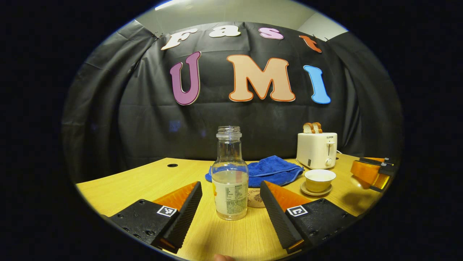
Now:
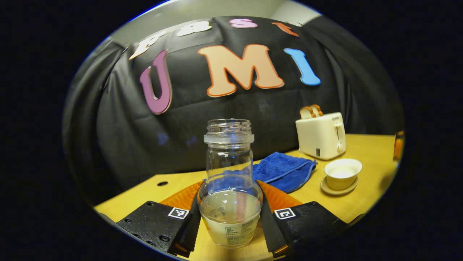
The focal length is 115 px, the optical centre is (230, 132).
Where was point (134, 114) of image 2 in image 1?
[160, 101]
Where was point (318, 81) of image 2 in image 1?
[328, 100]
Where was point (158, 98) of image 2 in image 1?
[186, 91]
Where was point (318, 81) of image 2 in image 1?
[328, 101]
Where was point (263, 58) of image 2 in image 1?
[282, 73]
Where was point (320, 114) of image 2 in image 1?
[320, 131]
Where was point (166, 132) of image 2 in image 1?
[186, 122]
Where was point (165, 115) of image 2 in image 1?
[188, 107]
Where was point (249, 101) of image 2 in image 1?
[262, 109]
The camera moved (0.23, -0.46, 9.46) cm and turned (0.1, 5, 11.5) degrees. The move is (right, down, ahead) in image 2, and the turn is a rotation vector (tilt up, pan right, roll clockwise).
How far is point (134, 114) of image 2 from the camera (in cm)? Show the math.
Same point in image 1: (160, 101)
Lens distortion: too large to triangulate
Depth ≈ 50.0 cm
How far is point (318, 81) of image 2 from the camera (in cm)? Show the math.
Same point in image 1: (328, 101)
Lens distortion: too large to triangulate
Depth ≈ 45.7 cm
